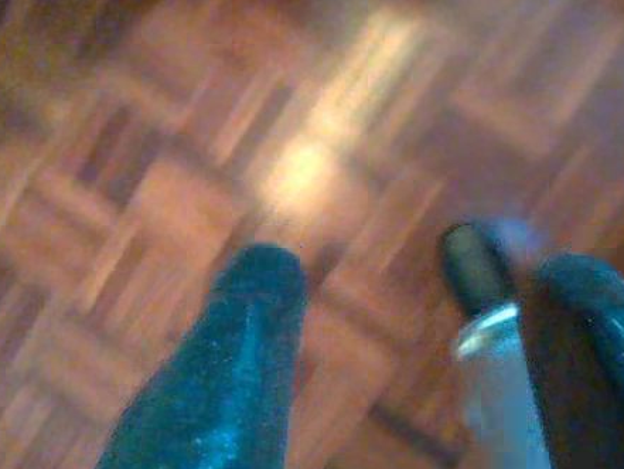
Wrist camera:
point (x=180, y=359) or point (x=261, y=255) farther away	Point (x=261, y=255).
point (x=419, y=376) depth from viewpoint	0.676 meters.
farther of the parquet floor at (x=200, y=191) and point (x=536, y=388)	The parquet floor at (x=200, y=191).
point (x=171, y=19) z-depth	0.708 meters.
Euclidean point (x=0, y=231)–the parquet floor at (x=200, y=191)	0.267 meters.
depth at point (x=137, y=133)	0.725 meters.
